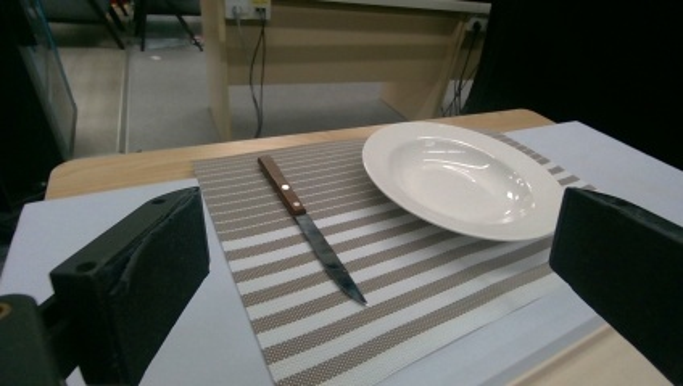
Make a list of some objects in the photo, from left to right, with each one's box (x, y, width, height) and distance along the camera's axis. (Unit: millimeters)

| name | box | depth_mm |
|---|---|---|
| wooden desk | [47, 109, 623, 277] | 247 |
| striped placemat | [195, 140, 367, 246] | 282 |
| wooden desk | [201, 0, 269, 140] | 1782 |
| knife with wooden handle | [258, 156, 109, 148] | 283 |
| white plate | [362, 122, 200, 119] | 408 |
| black chair | [462, 0, 221, 169] | 981 |

